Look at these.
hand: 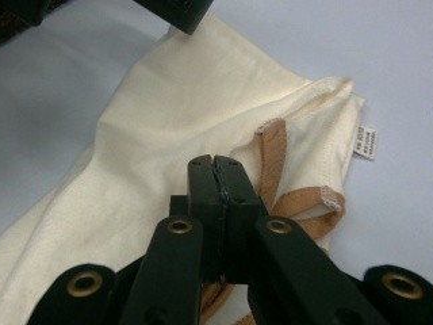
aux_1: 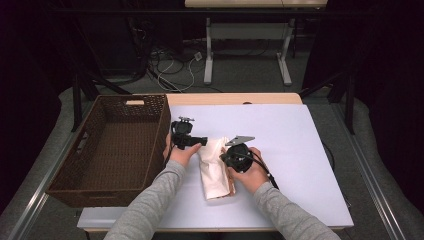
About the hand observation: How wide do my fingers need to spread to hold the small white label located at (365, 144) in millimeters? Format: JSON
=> {"result_mm": 12}
